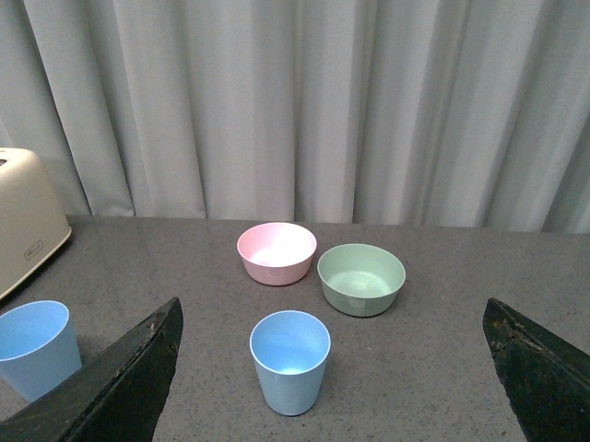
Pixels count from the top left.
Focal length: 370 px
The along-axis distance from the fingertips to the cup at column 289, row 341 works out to 20 centimeters.
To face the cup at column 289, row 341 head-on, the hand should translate 1 centimeter left and 24 centimeters down.
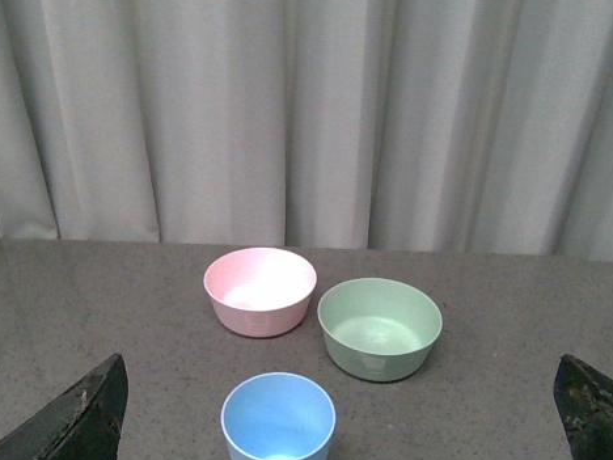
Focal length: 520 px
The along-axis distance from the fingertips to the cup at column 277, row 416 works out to 20 centimeters.
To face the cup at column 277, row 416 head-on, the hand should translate 2 centimeters left and 24 centimeters down.
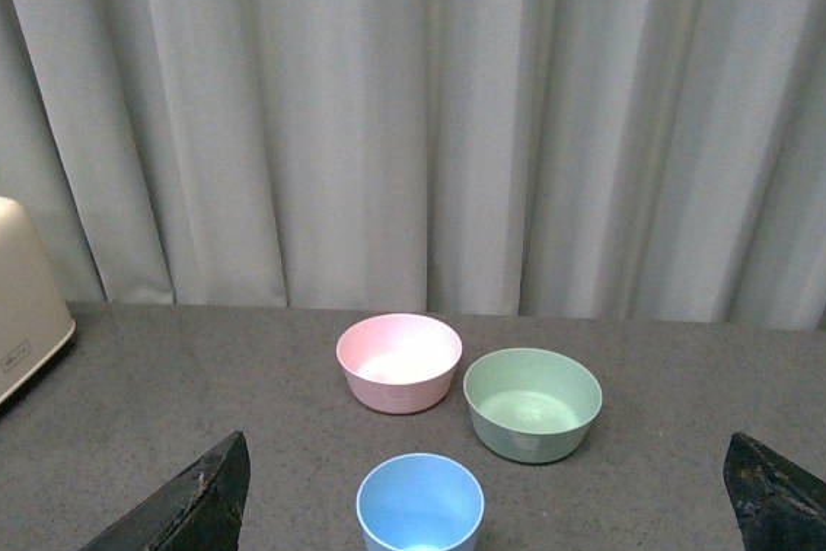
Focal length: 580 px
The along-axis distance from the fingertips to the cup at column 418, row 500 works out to 20 centimeters.
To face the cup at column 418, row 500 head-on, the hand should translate 1 centimeter left and 24 centimeters down.
